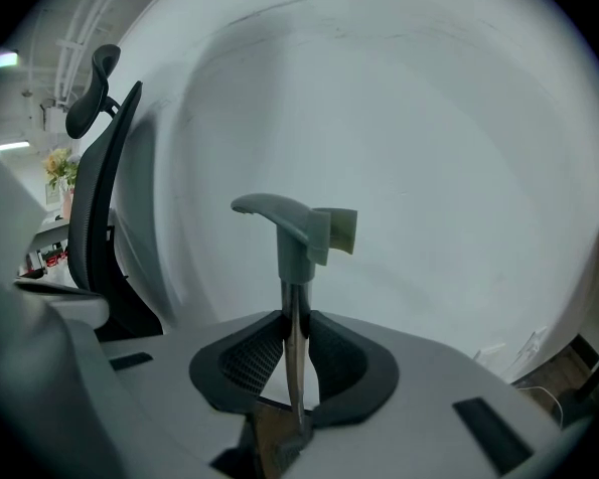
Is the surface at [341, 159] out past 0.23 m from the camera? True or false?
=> false
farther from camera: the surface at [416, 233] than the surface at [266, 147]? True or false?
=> false
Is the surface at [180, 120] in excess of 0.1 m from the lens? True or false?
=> true
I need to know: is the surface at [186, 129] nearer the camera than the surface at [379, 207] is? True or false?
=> false
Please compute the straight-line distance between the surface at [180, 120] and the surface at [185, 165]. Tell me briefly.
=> Measured in 3D, the distance from the surface at [180, 120] to the surface at [185, 165] is 0.094 m.
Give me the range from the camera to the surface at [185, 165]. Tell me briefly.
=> From the lens, the surface at [185, 165] is about 0.210 m away.
